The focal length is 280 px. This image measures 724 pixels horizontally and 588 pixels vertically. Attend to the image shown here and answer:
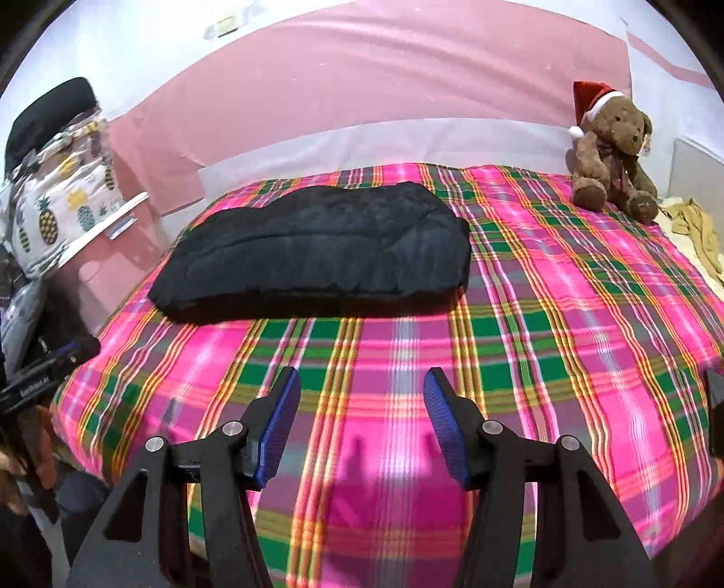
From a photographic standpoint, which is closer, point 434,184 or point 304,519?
point 304,519

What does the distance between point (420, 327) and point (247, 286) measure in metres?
0.228

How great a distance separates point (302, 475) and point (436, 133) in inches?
35.65

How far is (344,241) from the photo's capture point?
13.15 inches

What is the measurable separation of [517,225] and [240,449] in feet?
2.014

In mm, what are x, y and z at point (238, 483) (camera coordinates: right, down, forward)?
(-31, 46, 56)

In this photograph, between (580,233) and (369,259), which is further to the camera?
(580,233)

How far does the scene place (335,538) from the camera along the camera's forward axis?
0.533ft

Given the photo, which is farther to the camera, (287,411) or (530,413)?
(530,413)

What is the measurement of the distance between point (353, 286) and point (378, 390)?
0.123 metres

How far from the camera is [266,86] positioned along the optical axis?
2.208ft

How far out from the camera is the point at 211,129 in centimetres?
78.2

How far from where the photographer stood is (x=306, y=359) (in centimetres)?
32.0

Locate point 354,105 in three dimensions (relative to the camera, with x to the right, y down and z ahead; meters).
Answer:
(-0.018, -0.614, 0.706)

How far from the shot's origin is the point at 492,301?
0.353 m

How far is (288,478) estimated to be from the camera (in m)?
0.206

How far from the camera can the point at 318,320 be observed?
370 mm

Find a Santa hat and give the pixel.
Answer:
(590, 98)
